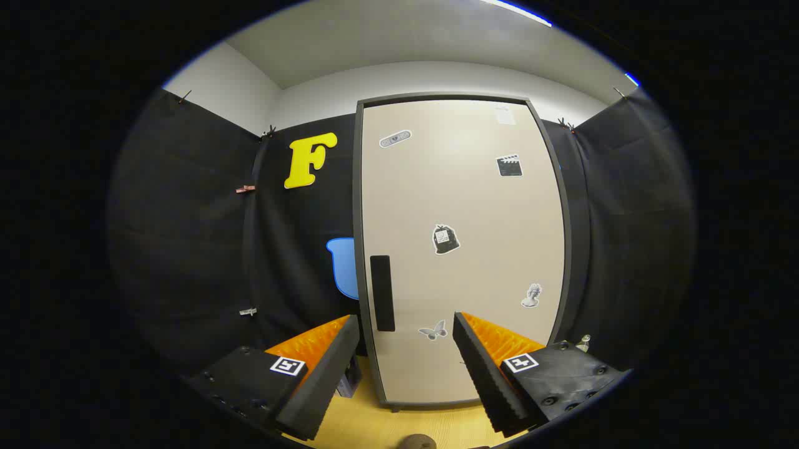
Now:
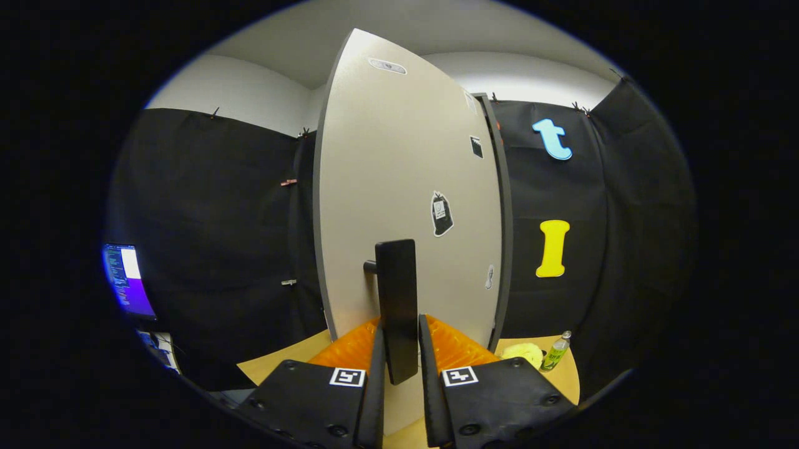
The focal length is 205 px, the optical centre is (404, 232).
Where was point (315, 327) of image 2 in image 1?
hidden
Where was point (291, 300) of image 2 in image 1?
[254, 332]
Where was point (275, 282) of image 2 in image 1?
[233, 312]
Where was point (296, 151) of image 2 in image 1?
[257, 153]
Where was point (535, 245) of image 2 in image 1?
hidden
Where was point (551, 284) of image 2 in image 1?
hidden
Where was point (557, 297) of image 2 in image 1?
hidden
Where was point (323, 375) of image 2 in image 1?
on the gripper
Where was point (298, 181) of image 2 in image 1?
[257, 188]
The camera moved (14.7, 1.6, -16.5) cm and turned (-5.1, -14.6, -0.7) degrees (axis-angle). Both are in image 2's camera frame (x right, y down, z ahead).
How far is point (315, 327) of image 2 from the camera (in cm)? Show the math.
In image 1: hidden, so can't triangulate
Depth ≈ 110.1 cm
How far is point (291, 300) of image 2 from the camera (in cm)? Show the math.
In image 1: (254, 332)
Lens distortion: too large to triangulate
Depth ≈ 107.9 cm
